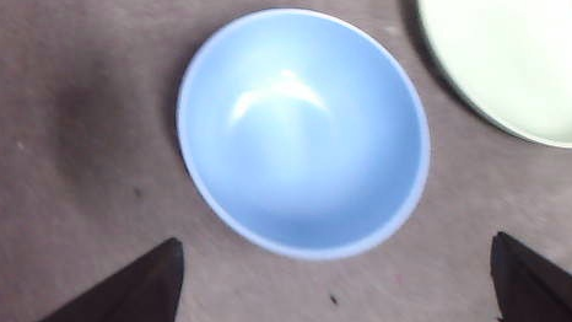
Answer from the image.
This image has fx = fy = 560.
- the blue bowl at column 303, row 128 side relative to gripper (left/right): Left.
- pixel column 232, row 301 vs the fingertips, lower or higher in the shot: Lower.
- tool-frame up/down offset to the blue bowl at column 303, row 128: Down: 2.2 inches.
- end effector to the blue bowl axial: 8.4 inches.
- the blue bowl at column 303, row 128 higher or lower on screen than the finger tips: Higher.
